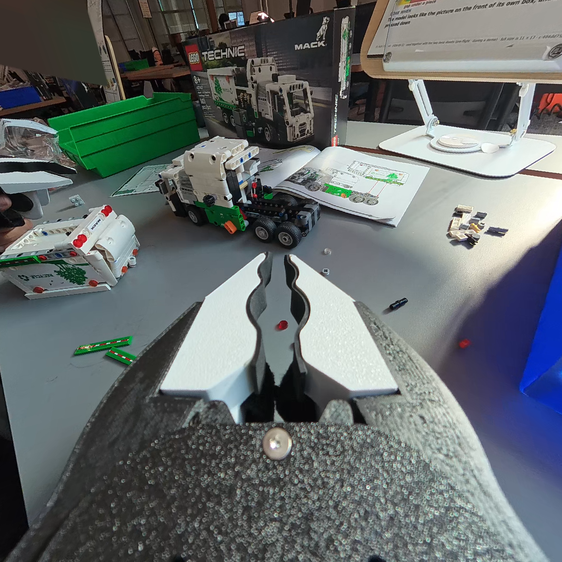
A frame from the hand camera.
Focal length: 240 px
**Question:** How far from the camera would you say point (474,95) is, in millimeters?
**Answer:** It's 991 millimeters away.

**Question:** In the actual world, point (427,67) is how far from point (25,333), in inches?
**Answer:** Looks like 22.2 inches.

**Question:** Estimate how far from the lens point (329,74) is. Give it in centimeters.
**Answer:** Point (329,74) sits about 37.9 centimeters away.

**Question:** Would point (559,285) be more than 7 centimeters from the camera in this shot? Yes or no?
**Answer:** Yes.

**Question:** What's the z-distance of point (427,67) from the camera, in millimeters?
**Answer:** 311 millimeters or so.

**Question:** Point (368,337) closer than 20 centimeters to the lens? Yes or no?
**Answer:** Yes.

